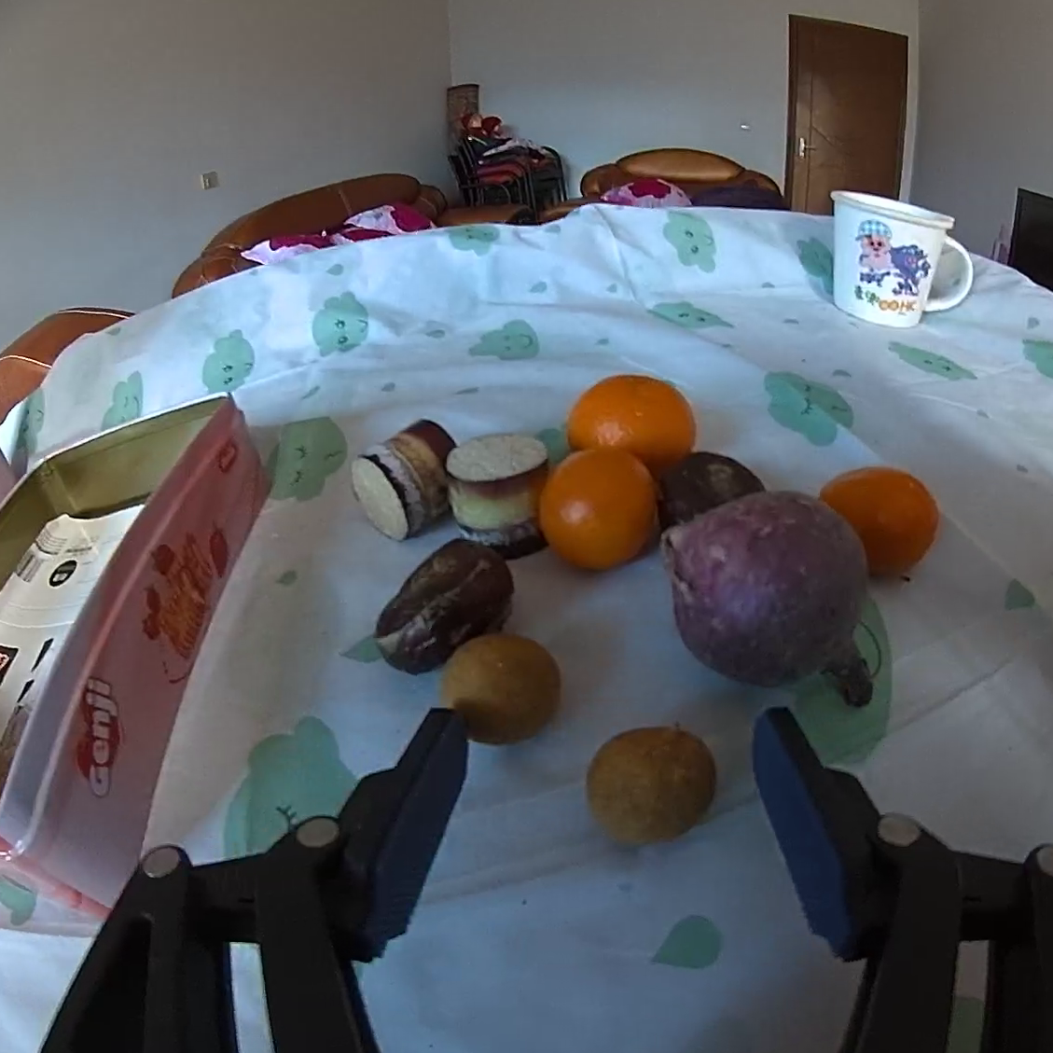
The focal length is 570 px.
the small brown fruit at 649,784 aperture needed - 2.6 cm
